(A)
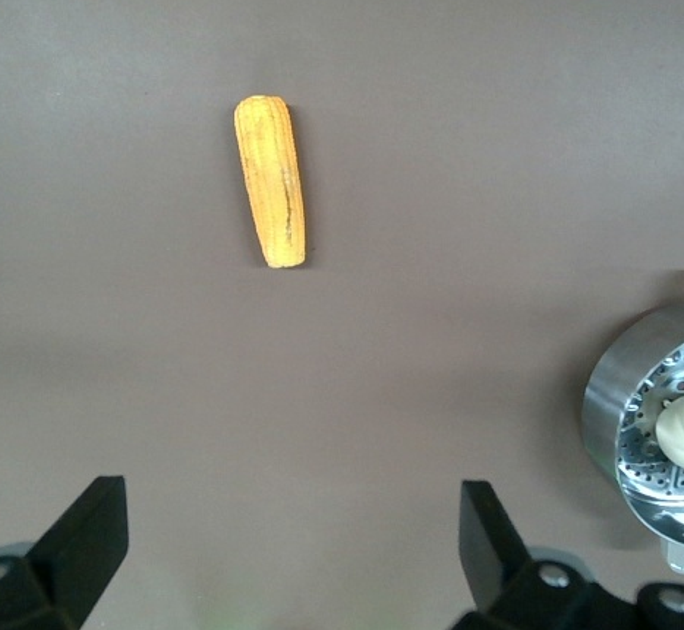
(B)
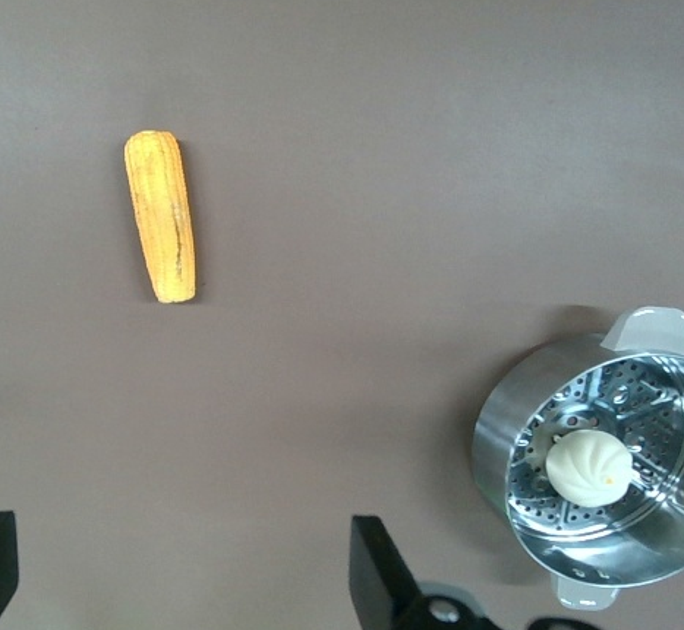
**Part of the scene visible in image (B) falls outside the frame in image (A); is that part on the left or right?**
right

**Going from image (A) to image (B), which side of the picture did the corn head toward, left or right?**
left

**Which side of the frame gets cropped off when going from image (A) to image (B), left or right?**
left

